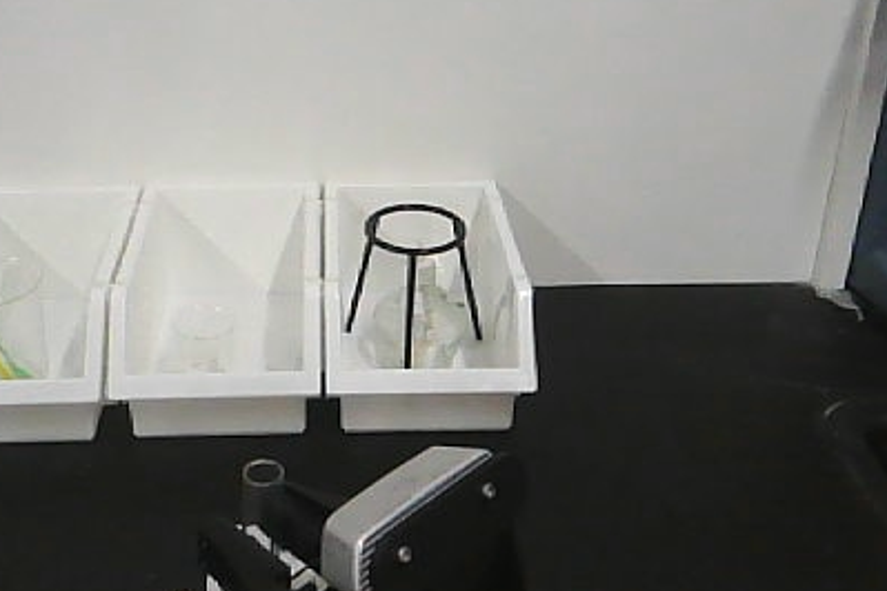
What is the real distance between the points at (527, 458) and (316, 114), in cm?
59.0
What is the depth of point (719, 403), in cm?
87.6
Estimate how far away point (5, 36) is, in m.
0.92
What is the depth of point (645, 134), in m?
0.97
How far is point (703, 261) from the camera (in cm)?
102.8
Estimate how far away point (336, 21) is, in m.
0.92
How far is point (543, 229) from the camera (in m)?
1.00
